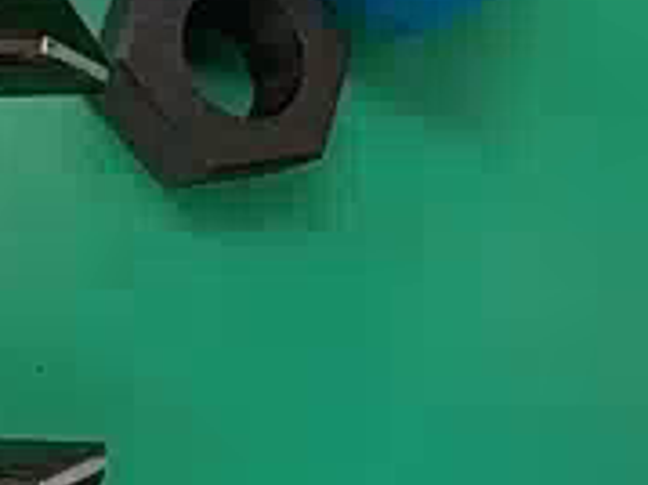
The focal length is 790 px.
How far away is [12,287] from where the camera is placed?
1.005 feet

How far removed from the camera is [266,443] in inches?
13.77

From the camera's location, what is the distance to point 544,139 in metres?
0.448

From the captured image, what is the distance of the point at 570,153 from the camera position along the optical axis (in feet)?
1.501

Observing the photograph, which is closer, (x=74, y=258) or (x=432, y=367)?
(x=74, y=258)

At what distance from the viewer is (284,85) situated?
0.328m

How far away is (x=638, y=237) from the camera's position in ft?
1.586

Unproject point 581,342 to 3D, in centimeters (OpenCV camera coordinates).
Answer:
(15.5, 6.0, 45.3)

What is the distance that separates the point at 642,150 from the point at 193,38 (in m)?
0.301

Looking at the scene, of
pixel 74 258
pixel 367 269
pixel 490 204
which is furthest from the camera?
pixel 490 204

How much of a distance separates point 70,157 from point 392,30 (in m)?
0.156

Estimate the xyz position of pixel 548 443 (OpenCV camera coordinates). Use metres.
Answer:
(0.129, 0.116, 0.435)

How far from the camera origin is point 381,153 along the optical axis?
391mm

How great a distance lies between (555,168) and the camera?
0.450 m

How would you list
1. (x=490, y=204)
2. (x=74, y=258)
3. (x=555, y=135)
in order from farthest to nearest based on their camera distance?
(x=555, y=135) > (x=490, y=204) > (x=74, y=258)

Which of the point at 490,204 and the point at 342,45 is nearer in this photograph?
the point at 342,45

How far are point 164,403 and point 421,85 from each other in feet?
0.663

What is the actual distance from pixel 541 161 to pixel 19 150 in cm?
27.3

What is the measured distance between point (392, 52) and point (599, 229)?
0.571ft

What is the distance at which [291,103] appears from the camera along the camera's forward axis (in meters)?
0.314

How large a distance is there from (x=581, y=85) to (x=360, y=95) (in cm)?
16.2

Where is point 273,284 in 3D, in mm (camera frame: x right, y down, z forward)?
(-21, 19, 357)

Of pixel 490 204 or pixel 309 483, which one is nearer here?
pixel 309 483
